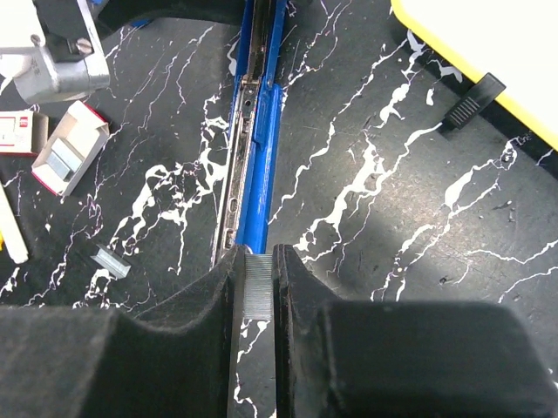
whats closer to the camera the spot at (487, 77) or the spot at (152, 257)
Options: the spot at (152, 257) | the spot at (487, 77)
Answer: the spot at (487, 77)
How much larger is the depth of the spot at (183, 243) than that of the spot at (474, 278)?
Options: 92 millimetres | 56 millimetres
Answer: 56 millimetres
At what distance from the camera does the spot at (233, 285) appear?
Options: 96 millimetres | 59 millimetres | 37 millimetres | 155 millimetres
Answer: 96 millimetres
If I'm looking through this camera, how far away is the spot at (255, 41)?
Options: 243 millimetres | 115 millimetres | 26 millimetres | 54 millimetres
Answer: 243 millimetres
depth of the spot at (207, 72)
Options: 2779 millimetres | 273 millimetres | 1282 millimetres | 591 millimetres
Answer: 273 millimetres
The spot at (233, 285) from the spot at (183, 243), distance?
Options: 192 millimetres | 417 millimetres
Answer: 192 millimetres
